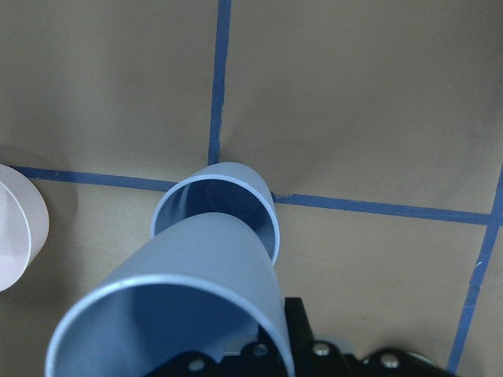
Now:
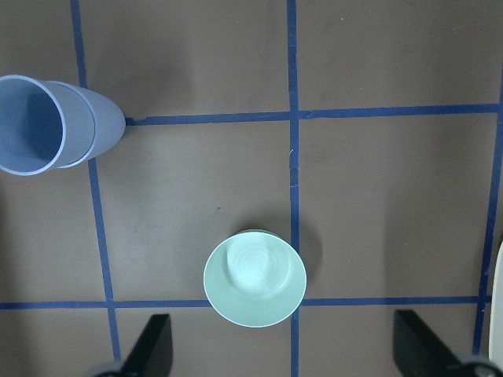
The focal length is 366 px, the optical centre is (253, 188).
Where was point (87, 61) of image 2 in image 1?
[226, 110]
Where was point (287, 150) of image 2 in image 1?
[473, 261]
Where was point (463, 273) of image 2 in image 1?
out of view
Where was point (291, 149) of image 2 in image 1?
[479, 261]
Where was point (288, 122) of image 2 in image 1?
[483, 226]
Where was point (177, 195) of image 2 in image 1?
[311, 295]
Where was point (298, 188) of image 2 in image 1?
[473, 309]
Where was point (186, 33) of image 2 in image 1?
[373, 93]
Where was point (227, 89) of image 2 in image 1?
[411, 175]
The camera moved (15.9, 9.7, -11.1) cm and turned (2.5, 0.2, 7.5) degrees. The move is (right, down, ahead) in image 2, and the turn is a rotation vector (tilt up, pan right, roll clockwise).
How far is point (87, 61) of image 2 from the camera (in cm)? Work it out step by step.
Match in image 1: (226, 110)
Lens distortion: small
Corrected for the turn = (226, 110) rotated by (-2.5, -0.2, -7.5) degrees = (216, 131)
Disparity in x = 216 - 87 = 129 px
Pixels from centre = 216 - 253 = -37 px
Depth = (focal length × move right - pixels from centre × move ahead) / disparity = (366 × 15.9 - (-37) × (-11.1)) / 129 = (5819.4 - 410.7) / 129 = 5408.7 / 129 = 41.9 cm
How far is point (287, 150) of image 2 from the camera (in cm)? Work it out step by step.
Match in image 1: (473, 261)
Lens distortion: small
Corrected for the turn = (473, 261) rotated by (-2.5, -0.2, -7.5) degrees = (482, 248)
Disparity in x = 482 - 287 = 195 px
Pixels from centre = 482 - 253 = 229 px
Depth = (focal length × move right - pixels from centre × move ahead) / disparity = (366 × 15.9 - 229 × (-11.1)) / 195 = (5819.4 - (-2541.9)) / 195 = 8361.3 / 195 = 42.9 cm
